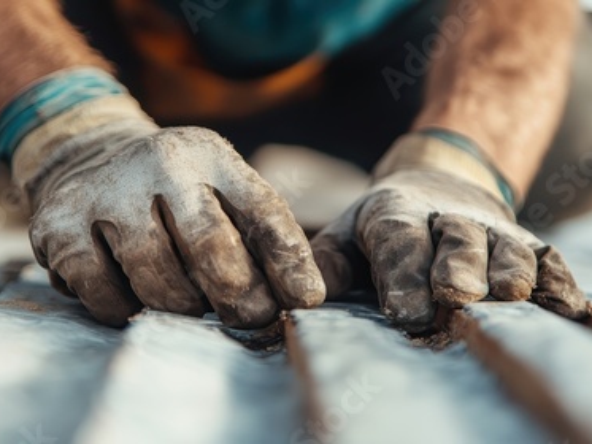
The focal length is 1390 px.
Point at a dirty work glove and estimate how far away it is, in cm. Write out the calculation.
Position in the image: (149, 208)
Endpoints: (0, 116), (308, 306)
Apparent span = √((308 - 0)² + (306 - 116)²) = 362 px
Actual span ≈ 19.1 cm
Depth = focal length × actual span / apparent span = 1390 × 19.1 / 362 = 73.3 cm
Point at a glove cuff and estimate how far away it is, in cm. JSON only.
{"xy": [51, 105], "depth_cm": 84.7}
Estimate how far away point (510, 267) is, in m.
0.720
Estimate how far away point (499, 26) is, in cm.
112.1
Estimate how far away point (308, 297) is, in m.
0.709
